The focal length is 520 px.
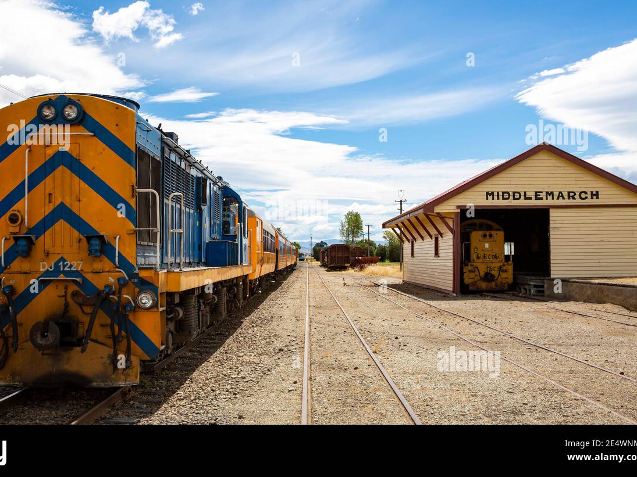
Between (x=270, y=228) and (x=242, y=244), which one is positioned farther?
(x=270, y=228)

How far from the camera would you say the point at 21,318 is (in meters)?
5.42

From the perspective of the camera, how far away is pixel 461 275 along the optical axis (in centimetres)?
2145

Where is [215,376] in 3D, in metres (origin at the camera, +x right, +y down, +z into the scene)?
(-1.35, 1.80, 6.77)

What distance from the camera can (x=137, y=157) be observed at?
19.8ft

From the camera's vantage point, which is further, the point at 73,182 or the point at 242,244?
the point at 242,244

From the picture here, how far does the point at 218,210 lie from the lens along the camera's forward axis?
1173 cm

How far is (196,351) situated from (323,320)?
4847 millimetres

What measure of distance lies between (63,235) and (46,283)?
0.56 m

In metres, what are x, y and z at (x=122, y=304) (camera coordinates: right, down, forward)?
(-2.06, 0.69, 5.39)

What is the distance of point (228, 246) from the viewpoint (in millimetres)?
10386

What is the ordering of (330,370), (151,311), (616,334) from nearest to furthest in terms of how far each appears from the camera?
(151,311) → (330,370) → (616,334)

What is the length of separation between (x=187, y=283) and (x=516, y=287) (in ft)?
62.9

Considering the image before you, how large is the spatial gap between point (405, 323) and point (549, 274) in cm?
1080

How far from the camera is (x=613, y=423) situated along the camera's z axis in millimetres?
5016

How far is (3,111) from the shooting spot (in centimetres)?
583

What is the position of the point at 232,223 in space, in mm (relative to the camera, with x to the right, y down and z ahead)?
(-2047, -346, 12378)

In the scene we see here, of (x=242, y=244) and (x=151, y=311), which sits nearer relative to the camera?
(x=151, y=311)

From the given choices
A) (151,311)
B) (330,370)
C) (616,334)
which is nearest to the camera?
(151,311)

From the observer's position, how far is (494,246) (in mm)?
20922

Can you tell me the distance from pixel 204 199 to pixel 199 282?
9.75 ft

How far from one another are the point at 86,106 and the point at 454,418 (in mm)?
5168

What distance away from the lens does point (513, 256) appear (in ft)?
89.5
